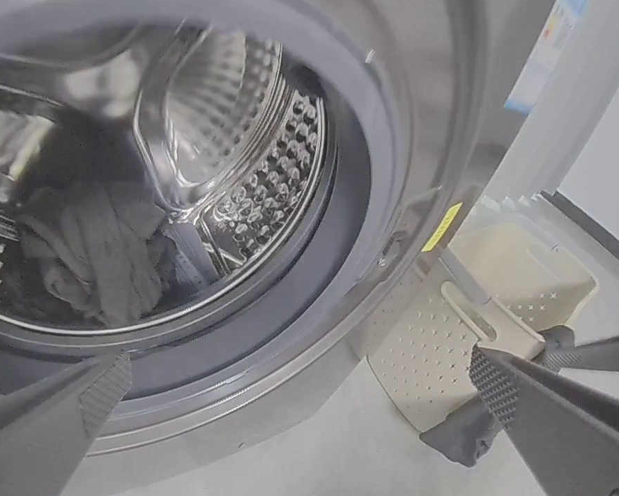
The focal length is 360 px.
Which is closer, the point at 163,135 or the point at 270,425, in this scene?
the point at 163,135

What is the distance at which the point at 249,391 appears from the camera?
1.247ft

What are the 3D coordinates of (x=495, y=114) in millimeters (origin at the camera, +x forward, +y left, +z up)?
(245, -144, 96)

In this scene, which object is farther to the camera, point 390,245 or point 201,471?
point 201,471

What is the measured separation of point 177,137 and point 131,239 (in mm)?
167

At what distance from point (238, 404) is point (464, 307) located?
370 mm

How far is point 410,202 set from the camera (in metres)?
0.279

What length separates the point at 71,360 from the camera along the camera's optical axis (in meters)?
0.272

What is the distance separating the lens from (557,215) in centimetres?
204.4

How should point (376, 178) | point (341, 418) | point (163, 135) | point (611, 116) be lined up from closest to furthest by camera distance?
point (376, 178), point (163, 135), point (341, 418), point (611, 116)

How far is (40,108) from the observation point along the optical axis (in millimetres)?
322

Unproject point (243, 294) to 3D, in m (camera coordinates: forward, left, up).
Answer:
(0.355, 0.064, -0.047)

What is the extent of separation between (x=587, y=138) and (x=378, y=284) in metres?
2.347

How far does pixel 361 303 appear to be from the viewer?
14.23 inches

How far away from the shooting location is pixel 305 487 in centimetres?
57.2

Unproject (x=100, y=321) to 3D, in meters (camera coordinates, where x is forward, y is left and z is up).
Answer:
(0.312, 0.193, -0.075)

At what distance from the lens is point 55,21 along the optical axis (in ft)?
0.251

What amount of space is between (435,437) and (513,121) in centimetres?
52.5

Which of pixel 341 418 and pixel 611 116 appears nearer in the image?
pixel 341 418

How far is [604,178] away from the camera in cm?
185.2

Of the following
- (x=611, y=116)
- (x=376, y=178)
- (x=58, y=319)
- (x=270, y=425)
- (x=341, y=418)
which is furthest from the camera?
(x=611, y=116)

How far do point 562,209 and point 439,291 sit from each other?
2.132 metres

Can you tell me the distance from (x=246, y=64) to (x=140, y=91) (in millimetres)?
151
